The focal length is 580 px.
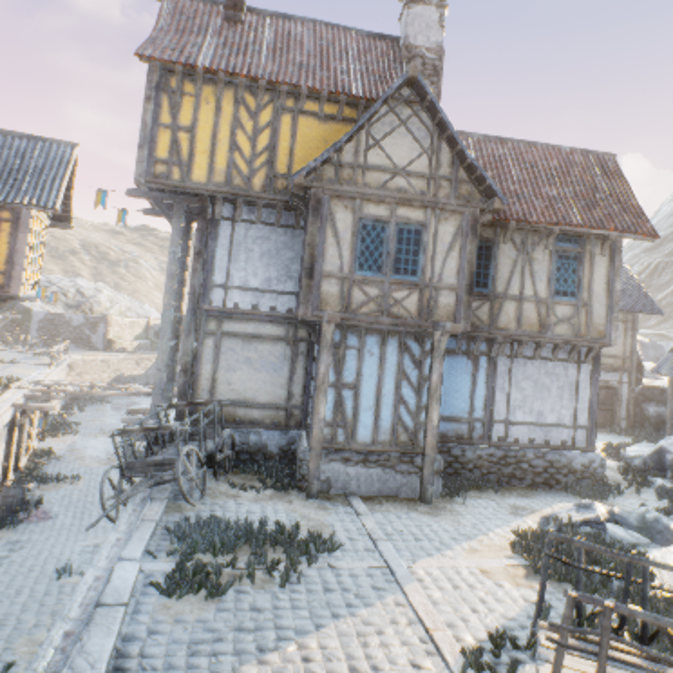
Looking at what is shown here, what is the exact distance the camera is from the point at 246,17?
16.4 metres

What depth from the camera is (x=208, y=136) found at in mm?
14682

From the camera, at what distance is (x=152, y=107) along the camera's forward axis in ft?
47.5

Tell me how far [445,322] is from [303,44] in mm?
9404

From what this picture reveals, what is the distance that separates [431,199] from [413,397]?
476 cm

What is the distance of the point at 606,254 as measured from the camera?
49.8ft

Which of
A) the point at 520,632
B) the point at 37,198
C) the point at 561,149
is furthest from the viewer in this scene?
the point at 37,198

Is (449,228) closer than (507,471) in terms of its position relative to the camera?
Yes

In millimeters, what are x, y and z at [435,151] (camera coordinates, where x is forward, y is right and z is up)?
(13608, 2439, 4556)

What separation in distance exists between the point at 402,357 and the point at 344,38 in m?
10.0

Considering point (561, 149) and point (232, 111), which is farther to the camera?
point (561, 149)

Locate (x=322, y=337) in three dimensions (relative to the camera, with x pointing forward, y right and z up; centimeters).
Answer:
(1317, -25, 4)

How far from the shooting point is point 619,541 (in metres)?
10.1

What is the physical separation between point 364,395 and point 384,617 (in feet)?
20.3

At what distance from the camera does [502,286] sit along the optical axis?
14977 millimetres

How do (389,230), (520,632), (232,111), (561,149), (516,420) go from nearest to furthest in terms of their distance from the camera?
1. (520,632)
2. (389,230)
3. (232,111)
4. (516,420)
5. (561,149)

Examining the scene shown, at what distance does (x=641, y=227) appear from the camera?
14944 mm

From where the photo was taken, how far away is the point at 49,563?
1519 centimetres

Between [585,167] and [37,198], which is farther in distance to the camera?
[37,198]

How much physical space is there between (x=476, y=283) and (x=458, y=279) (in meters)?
1.48

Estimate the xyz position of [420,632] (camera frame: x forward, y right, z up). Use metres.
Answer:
(7.76, 1.13, -3.77)

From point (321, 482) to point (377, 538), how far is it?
306 centimetres

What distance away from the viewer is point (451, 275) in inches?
539
